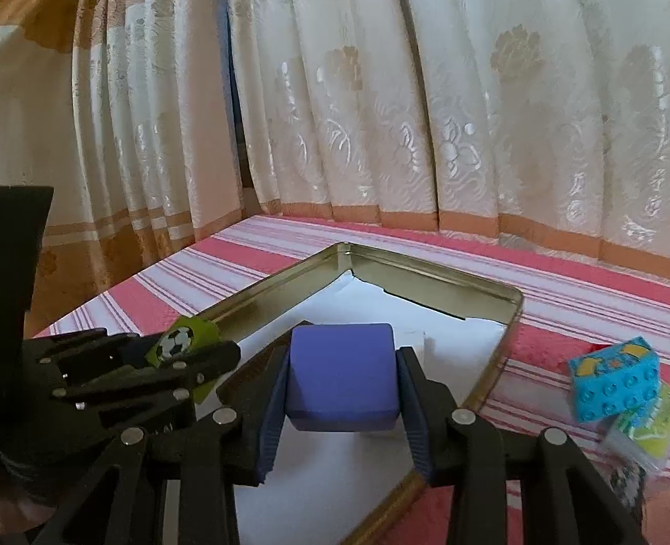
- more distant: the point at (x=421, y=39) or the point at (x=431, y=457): The point at (x=421, y=39).
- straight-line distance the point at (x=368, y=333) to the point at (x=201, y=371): 3.5 inches.
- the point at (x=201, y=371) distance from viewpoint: 5.7 inches.
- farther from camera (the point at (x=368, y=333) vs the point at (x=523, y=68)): The point at (x=523, y=68).
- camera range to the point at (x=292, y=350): 4.4 inches.
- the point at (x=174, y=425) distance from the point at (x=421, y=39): 17.2 inches.
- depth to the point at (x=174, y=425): 3.9 inches.
